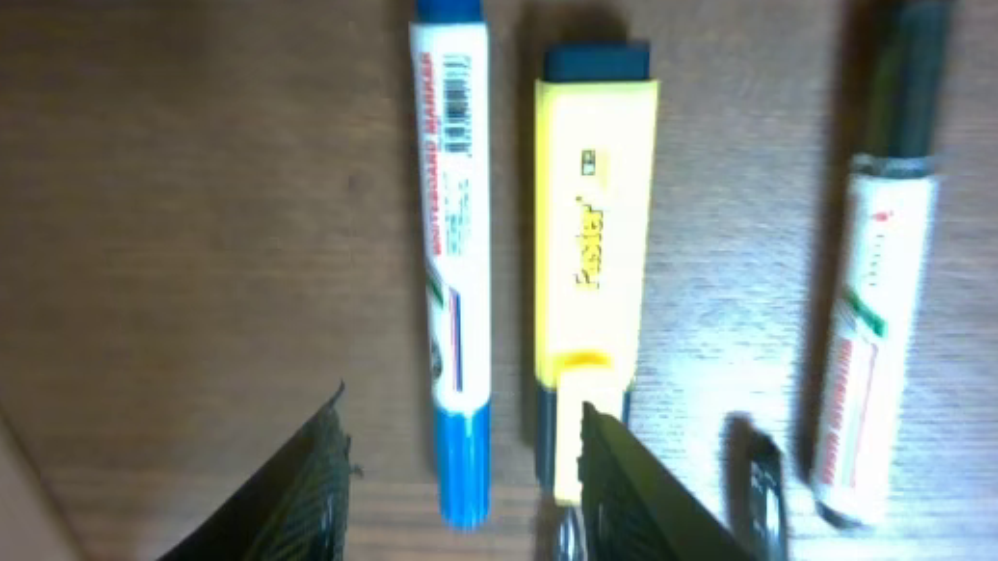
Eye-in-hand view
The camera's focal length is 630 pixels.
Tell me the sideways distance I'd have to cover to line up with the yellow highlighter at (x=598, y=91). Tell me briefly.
Should be 27 mm right.
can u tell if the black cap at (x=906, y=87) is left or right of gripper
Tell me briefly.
That's right.
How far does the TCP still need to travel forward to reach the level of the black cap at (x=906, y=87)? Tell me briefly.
57 mm or so.
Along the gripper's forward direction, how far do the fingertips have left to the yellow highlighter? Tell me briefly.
Approximately 57 mm.
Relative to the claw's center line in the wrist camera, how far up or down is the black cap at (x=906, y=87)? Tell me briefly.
It's 41 mm up.
